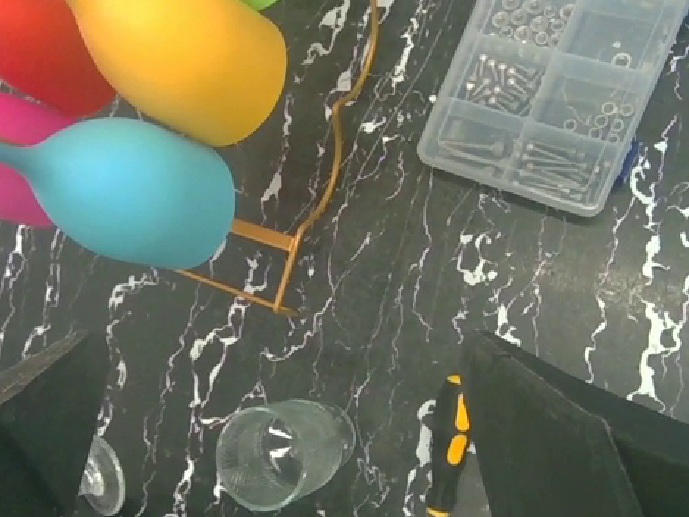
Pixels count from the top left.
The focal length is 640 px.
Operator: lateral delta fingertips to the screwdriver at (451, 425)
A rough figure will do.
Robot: right: 5 inches
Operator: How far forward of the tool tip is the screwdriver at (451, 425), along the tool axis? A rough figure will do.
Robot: 5 inches
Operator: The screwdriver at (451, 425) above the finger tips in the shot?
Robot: no
